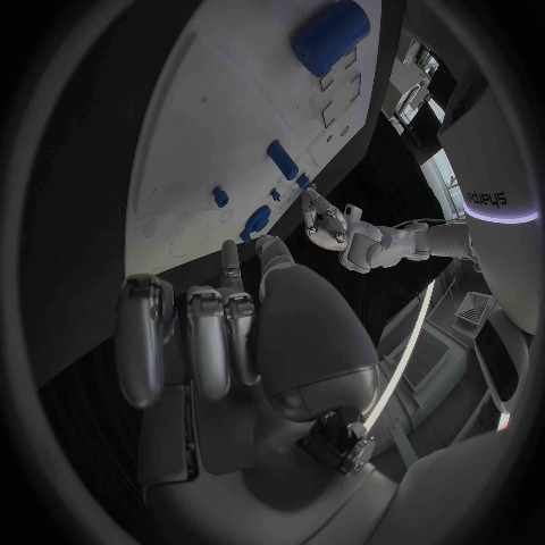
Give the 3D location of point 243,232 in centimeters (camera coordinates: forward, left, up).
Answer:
(30.6, 5.1, 6.5)

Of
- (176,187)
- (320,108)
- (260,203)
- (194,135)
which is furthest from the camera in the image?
(260,203)

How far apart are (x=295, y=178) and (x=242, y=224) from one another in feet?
0.421

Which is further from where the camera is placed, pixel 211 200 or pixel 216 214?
pixel 216 214

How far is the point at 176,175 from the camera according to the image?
9.1 centimetres

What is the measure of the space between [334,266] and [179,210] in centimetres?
109.5

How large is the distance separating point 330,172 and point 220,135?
0.436 m

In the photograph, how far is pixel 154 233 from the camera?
0.130 meters

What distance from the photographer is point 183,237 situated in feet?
0.572

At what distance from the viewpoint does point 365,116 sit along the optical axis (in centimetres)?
23.5

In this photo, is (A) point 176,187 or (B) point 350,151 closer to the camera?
(A) point 176,187

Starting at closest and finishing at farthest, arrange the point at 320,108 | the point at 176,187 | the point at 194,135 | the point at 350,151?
1. the point at 194,135
2. the point at 176,187
3. the point at 320,108
4. the point at 350,151

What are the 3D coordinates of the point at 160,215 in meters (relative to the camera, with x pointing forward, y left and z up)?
(0.121, 0.102, 0.043)

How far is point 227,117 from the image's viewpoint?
85mm

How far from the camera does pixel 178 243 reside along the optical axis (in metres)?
0.176

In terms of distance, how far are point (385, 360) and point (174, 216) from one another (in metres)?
2.789

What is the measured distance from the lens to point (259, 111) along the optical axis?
0.097m

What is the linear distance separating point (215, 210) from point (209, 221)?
1.7 centimetres

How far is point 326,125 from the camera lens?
0.514 ft

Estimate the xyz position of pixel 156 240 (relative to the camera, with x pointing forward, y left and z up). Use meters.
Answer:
(0.138, 0.121, 0.027)

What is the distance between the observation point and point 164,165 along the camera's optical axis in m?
0.078

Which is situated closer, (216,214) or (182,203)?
(182,203)

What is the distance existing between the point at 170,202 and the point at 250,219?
0.613ft
